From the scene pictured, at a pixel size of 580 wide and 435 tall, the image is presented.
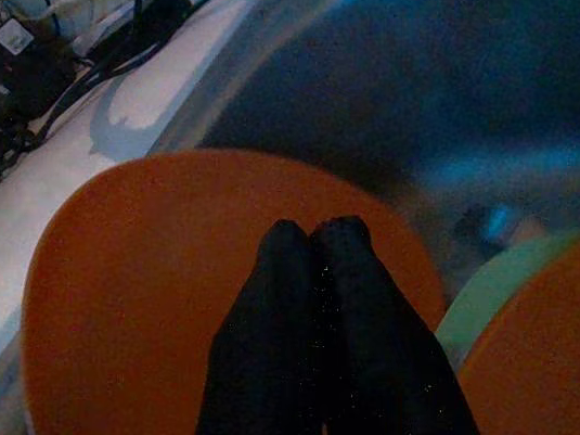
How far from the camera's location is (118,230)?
0.666 ft

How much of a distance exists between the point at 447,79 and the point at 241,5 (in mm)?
182

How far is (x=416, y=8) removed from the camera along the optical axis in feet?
0.810

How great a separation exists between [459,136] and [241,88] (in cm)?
15.5

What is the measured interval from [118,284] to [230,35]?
0.218 meters

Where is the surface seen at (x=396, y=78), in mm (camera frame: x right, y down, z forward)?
(69, -90, 278)

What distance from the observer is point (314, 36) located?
26.7cm

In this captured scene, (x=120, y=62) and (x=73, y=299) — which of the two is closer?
(x=73, y=299)

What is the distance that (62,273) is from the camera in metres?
0.189

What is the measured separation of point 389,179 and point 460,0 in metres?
0.130

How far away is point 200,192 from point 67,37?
506 millimetres

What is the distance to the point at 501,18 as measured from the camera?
0.235 meters

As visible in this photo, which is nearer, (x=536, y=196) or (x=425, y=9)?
(x=425, y=9)

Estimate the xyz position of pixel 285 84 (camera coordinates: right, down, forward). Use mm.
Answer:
(-3, -86, 274)

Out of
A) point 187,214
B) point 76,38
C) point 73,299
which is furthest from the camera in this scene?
point 76,38

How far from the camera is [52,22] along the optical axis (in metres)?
0.572

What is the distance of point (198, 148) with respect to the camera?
254mm

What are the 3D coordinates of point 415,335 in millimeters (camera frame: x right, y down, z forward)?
(18, 17, 64)

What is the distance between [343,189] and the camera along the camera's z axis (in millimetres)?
278

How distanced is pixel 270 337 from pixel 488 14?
0.803 ft

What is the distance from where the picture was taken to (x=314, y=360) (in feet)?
0.204

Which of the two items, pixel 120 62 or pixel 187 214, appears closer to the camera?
pixel 187 214

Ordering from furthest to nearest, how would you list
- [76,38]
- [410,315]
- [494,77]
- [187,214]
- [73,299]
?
[76,38], [494,77], [187,214], [73,299], [410,315]
